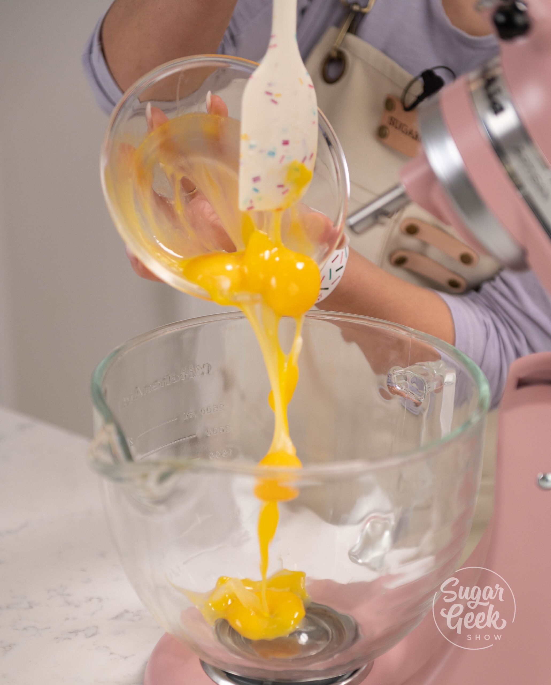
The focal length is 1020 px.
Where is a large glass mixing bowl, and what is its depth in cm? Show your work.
Location: (203, 168)
Opposite edges: (107, 131), (341, 231)
Size in the image = √((341 − 107)² + (231 − 131)²) = 254 px
Real size ≈ 15.1 cm
Distance from the camera = focal length × real size ÷ size in the image = 1020 × 15.1 ÷ 254 = 60.6 cm
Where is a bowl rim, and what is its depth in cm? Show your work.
Location: (253, 468)
Opposite edges: (103, 419), (489, 397)
Size in the image = √((489 − 103)² + (419 − 397)²) = 387 px
Real size ≈ 19.2 cm
Distance from the camera = focal length × real size ÷ size in the image = 1020 × 19.2 ÷ 387 = 50.6 cm
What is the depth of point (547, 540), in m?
0.560
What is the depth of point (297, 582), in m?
0.576
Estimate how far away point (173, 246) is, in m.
0.609
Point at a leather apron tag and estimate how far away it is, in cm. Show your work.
Location: (399, 128)
Opposite edges: (386, 96), (411, 157)
Size in the image = √((411 − 386)² + (157 − 96)²) = 66 px
Real size ≈ 5.6 cm
Distance from the camera = focal length × real size ÷ size in the image = 1020 × 5.6 ÷ 66 = 86.5 cm
